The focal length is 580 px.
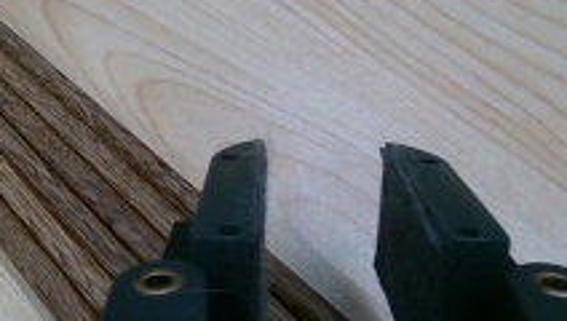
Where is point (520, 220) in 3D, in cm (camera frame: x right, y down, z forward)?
(5.2, 1.3, 12.9)

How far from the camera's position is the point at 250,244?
74 millimetres

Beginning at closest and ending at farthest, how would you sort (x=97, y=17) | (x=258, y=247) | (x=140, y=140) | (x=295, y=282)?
(x=258, y=247) → (x=295, y=282) → (x=140, y=140) → (x=97, y=17)

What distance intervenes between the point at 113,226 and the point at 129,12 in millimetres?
70

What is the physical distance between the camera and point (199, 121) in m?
0.145

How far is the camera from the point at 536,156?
138mm

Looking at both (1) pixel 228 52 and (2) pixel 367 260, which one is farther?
(1) pixel 228 52

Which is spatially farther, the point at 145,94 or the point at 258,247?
the point at 145,94

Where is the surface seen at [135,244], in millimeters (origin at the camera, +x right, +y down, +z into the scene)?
(-32, 18, 123)

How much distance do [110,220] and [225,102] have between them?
4.2cm

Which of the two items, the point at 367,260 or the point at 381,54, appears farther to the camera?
the point at 381,54

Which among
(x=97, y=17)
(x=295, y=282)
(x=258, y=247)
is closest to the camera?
(x=258, y=247)

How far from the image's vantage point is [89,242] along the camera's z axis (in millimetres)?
124

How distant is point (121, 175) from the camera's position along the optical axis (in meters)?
0.133

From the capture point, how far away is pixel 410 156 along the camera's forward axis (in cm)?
9.5

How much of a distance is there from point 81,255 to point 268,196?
43mm

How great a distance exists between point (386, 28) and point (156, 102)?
0.216 ft

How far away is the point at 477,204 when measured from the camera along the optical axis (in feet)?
0.263

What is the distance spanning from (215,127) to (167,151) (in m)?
0.013

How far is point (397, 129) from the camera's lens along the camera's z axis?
0.468ft

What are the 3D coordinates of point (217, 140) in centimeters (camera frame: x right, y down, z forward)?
(-1.6, -0.5, 14.2)

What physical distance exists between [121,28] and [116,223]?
64 millimetres

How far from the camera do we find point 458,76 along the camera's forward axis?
15.2 centimetres
